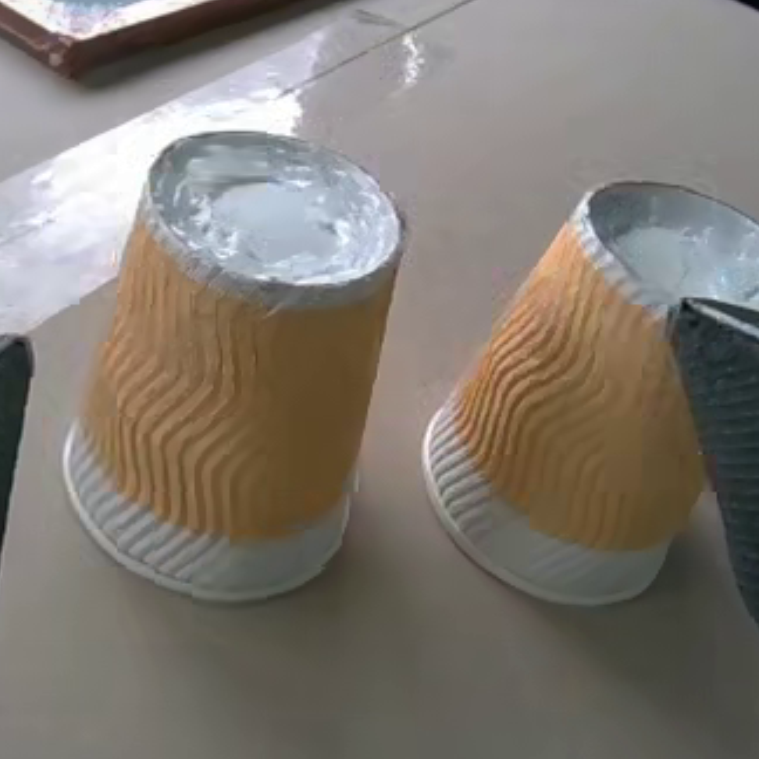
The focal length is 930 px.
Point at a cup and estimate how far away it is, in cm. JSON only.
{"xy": [561, 455], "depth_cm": 20.9}
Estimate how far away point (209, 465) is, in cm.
19.3
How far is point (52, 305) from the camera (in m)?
0.271
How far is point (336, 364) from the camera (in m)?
0.184
